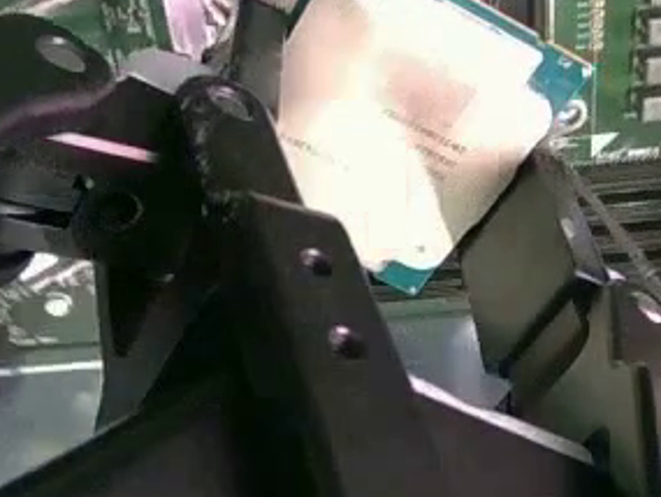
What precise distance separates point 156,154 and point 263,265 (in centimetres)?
3.0

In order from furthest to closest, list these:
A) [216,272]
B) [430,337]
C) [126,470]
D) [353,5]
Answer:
[430,337] > [353,5] > [216,272] > [126,470]

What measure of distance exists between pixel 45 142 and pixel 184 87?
0.071 ft

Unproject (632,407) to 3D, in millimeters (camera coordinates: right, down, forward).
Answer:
(32, 16, 98)

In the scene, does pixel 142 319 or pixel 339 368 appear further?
pixel 142 319

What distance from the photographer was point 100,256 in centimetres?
10.8

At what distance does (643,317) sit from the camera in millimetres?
119

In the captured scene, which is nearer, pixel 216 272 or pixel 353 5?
pixel 216 272

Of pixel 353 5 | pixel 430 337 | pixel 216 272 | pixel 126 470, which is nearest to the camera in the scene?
pixel 126 470

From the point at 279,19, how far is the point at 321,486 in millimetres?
89

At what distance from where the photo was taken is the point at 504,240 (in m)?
0.146

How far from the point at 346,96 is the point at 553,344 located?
0.048m

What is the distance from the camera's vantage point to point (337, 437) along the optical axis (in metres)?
0.069

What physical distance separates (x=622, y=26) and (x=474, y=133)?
98 mm

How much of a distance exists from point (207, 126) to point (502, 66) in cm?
5.3

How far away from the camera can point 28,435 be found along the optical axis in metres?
0.259

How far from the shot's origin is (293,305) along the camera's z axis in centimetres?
8.0

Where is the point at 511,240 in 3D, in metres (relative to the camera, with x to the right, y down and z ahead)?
(0.028, -0.001, 0.144)

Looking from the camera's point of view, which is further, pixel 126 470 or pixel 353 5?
pixel 353 5

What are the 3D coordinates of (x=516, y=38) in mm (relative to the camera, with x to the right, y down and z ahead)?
(28, -32, 137)

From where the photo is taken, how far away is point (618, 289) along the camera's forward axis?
0.402ft

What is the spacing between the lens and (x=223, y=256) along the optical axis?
8.9 centimetres

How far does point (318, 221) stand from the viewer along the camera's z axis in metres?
0.093
